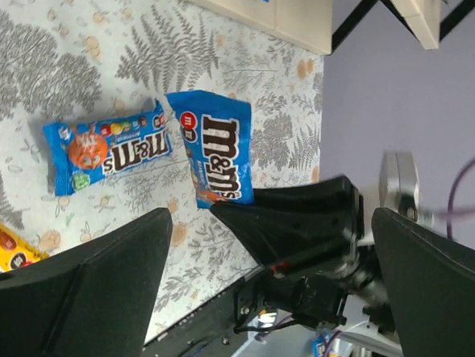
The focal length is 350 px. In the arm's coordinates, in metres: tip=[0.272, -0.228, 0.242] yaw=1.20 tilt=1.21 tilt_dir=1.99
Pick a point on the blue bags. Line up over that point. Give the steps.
Blue bags: pixel (217, 151)
Where the gripper would land: (5, 169)
Gap right in the picture ≈ 0.077 m
Gap up in the picture ≈ 0.014 m
Picture right, in the arm's axes = (cos(yaw), sin(yaw)) = (cos(1.20), sin(1.20)) = (0.362, 0.932)
Picture up, in the arm's axes = (-sin(yaw), cos(yaw)) = (-0.932, 0.362)
Move = gap right * picture right + gap up * picture up = 0.077 * (0.362, 0.932) + 0.014 * (-0.932, 0.362) = (0.015, 0.077) m
Target = tip + move = (0.272, -0.228) + (0.015, 0.077) = (0.287, -0.151) m
Length of the move = sqrt(0.015^2 + 0.077^2) = 0.078 m
Lined up before moving (within 0.02 m)? 0.078 >= 0.02, so no
